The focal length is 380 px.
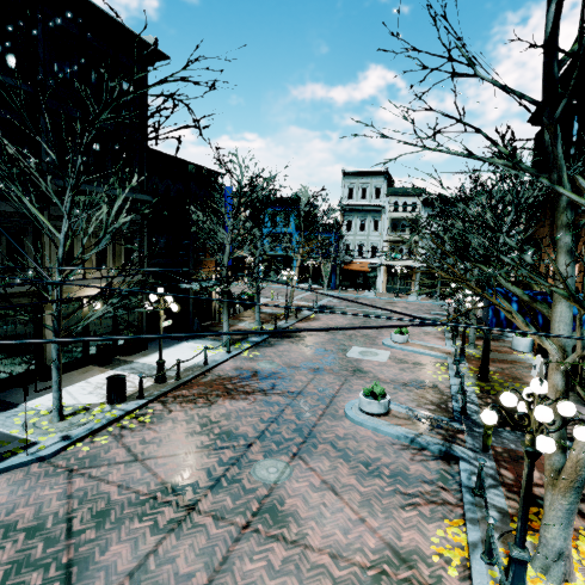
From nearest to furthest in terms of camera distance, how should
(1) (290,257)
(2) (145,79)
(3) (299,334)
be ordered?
1. (2) (145,79)
2. (3) (299,334)
3. (1) (290,257)

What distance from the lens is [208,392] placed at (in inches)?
569

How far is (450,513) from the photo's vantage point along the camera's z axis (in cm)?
842

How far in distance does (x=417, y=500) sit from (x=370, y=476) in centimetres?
123

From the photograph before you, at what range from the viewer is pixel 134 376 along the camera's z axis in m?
15.3

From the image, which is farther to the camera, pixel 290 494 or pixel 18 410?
pixel 18 410

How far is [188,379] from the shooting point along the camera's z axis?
15.3 metres

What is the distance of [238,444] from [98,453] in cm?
365

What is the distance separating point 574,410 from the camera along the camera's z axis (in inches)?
222

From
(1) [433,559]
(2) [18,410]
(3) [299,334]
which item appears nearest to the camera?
(1) [433,559]

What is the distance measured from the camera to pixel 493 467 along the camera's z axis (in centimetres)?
1001

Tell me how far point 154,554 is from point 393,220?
41.8m

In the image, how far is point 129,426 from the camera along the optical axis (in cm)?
1160

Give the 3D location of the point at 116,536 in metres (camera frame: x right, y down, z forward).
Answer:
(-3.38, 4.68, 7.44)

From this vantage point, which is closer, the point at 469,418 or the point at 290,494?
the point at 290,494

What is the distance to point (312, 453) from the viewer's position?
34.8ft

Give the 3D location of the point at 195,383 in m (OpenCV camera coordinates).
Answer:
(-3.86, 3.61, 15.19)

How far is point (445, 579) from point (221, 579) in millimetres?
3904

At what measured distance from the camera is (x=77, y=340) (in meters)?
2.41

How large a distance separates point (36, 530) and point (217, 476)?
3660 mm

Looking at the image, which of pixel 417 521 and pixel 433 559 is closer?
pixel 433 559

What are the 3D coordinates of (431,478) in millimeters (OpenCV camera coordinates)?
(3492, 4669, 9679)

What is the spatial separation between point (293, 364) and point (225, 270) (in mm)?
5789
